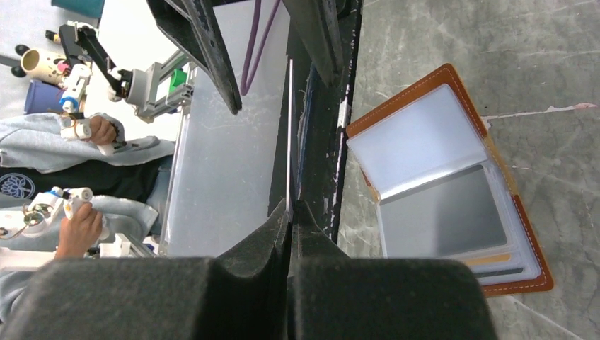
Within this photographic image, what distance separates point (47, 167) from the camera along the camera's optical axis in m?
0.924

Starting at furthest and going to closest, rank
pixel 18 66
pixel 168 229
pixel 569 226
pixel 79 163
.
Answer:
pixel 18 66 → pixel 79 163 → pixel 168 229 → pixel 569 226

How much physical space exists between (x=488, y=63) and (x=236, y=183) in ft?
1.216

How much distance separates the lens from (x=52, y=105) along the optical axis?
6.420 ft

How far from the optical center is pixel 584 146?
0.177 meters

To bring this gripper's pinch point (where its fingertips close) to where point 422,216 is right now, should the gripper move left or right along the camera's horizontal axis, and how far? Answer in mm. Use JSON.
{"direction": "right", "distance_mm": 92}

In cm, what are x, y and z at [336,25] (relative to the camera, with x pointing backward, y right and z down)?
(-12.6, 1.3, -5.9)

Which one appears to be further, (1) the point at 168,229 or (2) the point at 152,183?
(2) the point at 152,183

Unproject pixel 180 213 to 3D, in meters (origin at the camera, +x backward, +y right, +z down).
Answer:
(-0.659, -0.268, 0.097)

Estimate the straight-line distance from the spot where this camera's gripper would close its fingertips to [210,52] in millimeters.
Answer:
77

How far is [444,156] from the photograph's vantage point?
0.725 ft

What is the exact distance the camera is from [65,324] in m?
0.029

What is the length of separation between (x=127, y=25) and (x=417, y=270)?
2.108 m

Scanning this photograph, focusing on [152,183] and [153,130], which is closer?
[152,183]

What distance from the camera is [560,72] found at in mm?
191

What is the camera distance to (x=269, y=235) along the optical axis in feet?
0.318

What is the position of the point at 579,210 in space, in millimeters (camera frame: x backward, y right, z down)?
(-174, 157, 24)

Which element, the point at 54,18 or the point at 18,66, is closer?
the point at 18,66

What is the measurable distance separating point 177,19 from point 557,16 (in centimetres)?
23.4

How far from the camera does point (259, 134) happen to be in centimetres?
45.5

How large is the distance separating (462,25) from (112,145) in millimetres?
1048

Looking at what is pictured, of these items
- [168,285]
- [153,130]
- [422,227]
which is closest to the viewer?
[168,285]

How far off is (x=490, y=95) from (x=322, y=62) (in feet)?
0.500

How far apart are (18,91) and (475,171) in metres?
2.783

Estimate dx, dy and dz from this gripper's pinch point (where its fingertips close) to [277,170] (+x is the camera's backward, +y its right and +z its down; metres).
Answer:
(-0.254, -0.032, -0.016)

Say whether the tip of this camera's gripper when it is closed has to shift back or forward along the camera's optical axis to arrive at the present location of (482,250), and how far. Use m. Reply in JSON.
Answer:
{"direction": "forward", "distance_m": 0.040}

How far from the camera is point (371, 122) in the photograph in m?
0.252
